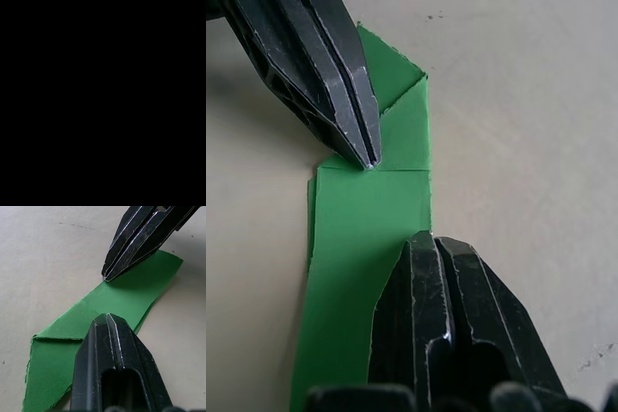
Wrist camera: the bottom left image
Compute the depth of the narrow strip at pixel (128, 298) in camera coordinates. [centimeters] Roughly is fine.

The narrow strip at pixel (128, 298) lies at roughly 11 centimeters from the camera.

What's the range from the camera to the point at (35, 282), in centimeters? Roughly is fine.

In camera coordinates, the point at (35, 282) has a depth of 11 centimeters.

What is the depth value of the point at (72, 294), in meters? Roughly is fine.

The distance between the lens and the point at (72, 294) is 0.11 meters.

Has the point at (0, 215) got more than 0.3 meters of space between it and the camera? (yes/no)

No.

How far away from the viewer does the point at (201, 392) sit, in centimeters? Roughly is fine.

From the viewpoint of this photo, the point at (201, 392) is 9 centimeters away.

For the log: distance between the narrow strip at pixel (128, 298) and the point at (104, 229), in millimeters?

In the real scene, the narrow strip at pixel (128, 298) and the point at (104, 229) are separated by 71 millimeters, point to point.

